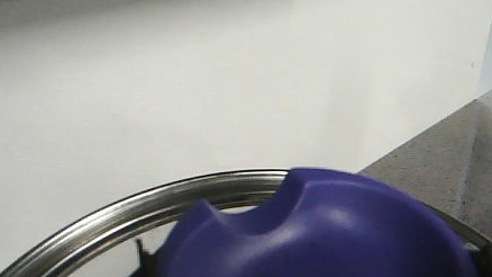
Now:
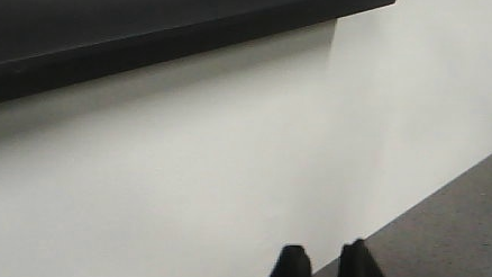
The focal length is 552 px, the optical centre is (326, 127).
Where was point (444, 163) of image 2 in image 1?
[413, 114]
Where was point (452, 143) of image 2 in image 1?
[423, 93]
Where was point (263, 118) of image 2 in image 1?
[220, 50]
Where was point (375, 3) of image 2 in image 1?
out of view
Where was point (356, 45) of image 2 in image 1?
out of view
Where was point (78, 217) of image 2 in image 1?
out of view
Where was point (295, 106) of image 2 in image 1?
[258, 38]
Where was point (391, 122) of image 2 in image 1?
[362, 65]
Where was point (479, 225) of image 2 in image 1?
[446, 179]
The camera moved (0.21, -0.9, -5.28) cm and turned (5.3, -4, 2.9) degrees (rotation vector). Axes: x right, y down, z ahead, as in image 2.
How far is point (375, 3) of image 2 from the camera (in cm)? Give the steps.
Same point in image 1: out of view, so can't triangulate
Estimated depth ~ 46.8 cm
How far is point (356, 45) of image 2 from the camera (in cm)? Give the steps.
Same point in image 1: out of view, so can't triangulate
Estimated depth ~ 55.9 cm
